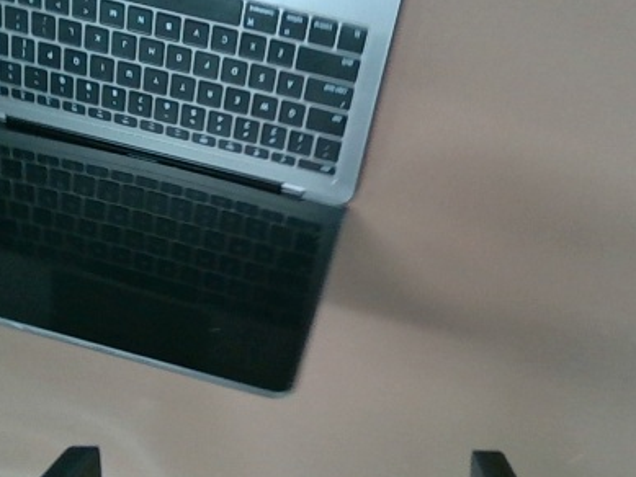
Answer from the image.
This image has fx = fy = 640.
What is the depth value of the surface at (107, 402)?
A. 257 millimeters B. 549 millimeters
B.

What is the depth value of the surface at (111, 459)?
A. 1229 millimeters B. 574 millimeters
B.

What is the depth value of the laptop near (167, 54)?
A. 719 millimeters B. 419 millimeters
B.

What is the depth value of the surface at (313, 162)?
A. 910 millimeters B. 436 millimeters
B.

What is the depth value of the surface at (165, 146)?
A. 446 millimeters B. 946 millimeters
A.

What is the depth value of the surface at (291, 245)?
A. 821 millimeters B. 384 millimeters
B.

